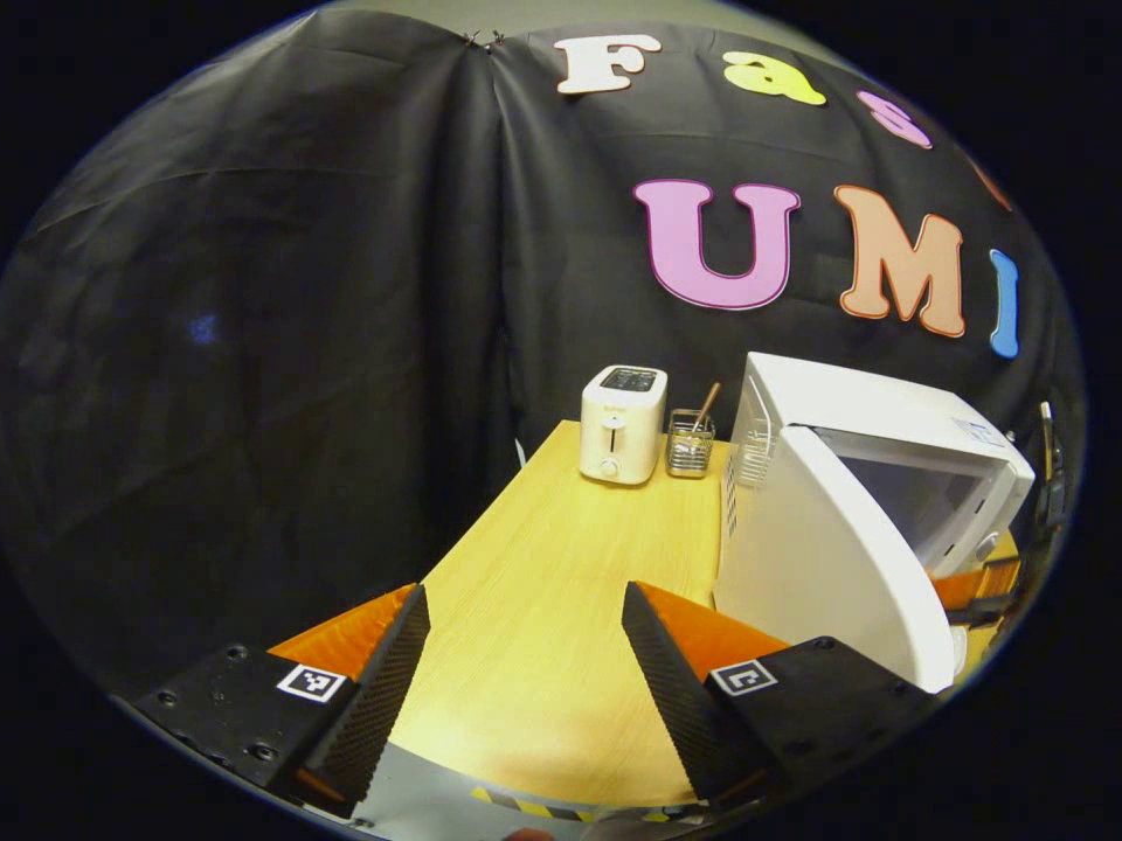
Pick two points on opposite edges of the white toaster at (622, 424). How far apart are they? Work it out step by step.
Actual size ≈ 12.7 cm
Edges: (581, 422), (662, 427)
Size in the image = sqrt((662 - 581)^2 + (427 - 422)^2) = 81 px
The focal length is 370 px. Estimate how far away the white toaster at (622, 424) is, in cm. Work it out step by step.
Depth = focal length * actual size / size in the image = 370 * 12.7 / 81 = 58.0 cm
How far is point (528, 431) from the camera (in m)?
0.889
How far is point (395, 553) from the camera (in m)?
0.550
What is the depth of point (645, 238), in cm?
63.0
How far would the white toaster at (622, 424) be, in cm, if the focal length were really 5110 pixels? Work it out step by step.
Depth = focal length * actual size / size in the image = 5110 * 12.7 / 81 = 801.2 cm
